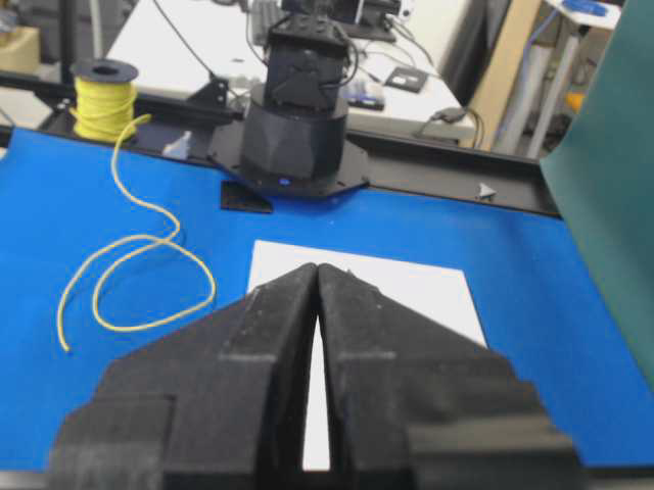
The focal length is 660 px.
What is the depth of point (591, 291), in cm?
71.4
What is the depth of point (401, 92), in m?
1.257
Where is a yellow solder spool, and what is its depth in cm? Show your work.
Location: (103, 97)
Edge pixels: (105, 59), (105, 142)
Apparent size = 142 − 59 = 83 px
Physical size ≈ 10.3 cm
Depth = focal length × physical size ÷ apparent size = 660 × 10.3 ÷ 83 = 81.9 cm
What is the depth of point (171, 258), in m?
0.624
